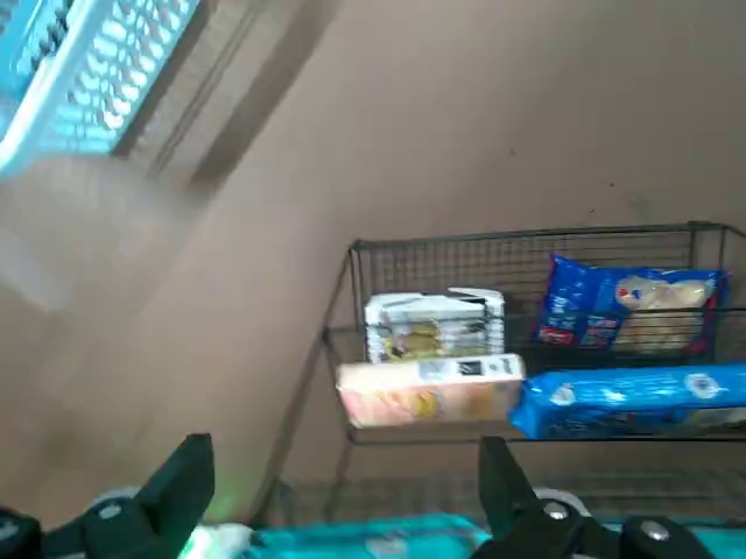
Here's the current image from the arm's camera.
Input: For a straight-on approach to the basket near 82,61, what lateral and vertical repositioning does the gripper need first? Don't use digits.
Output: left twenty-five centimetres, then up twenty-two centimetres
Input: Looking down the gripper's axis, how far ahead of the tips is the basket near 82,61? Don't use digits.
Output: twenty-seven centimetres
